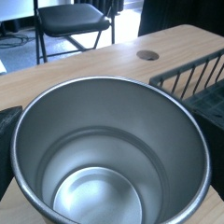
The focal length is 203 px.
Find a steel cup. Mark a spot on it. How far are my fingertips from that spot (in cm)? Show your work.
Where the fingertips would meet: at (104, 125), depth ≈ 11.4 cm
Steel cup: at (108, 154), depth ≈ 12.9 cm
Ahead = object depth − fingertip depth = 12.9 − 11.4 = 1.5 cm
Right of the fingertips ≈ 0.4 cm
Down from the fingertips ≈ 1.9 cm
Straight-line distance = √(ahead² + right² + down²) = √(1.5² + 0.4² + 1.9²) = 2.5 cm
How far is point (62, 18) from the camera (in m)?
1.086
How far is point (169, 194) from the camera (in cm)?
9.5
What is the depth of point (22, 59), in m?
1.655
